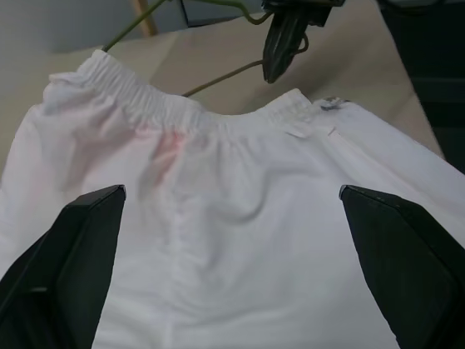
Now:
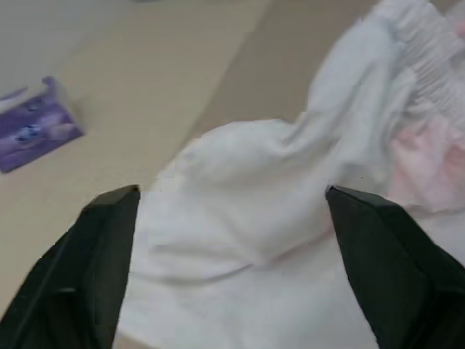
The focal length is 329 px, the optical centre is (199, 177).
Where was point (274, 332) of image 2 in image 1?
[126, 345]
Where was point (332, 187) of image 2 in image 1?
on the gripper
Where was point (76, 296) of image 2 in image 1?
on the gripper
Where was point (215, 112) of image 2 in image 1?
hidden
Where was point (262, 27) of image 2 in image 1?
[158, 74]
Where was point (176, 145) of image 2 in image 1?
hidden
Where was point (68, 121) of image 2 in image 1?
out of view
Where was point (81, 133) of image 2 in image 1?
out of view
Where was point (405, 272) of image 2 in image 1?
on the gripper
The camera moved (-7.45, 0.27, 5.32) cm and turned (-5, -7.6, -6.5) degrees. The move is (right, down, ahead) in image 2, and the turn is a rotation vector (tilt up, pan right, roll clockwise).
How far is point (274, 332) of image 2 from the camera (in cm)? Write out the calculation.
Match in image 1: (126, 345)
Lens distortion: small
Without the rotation = (126, 345) rotated by (5, 7.6, 6.5) degrees = (157, 301)
Parallax in x = 157 - 274 = -117 px
Pixels from centre = 157 - 199 = -42 px
Depth = (focal length · move right - pixels from centre · move ahead) / parallax = (329 · (-7.45) - (-42) · 5.32) / (-117) = (-2451.05 - (-223.44)) / (-117) = -2227.61 / (-117) = 19.0 cm
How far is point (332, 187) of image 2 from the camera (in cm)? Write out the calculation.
Match in image 1: it moves with the camera, so can't triangulate
Estimated depth ≈ 10.3 cm
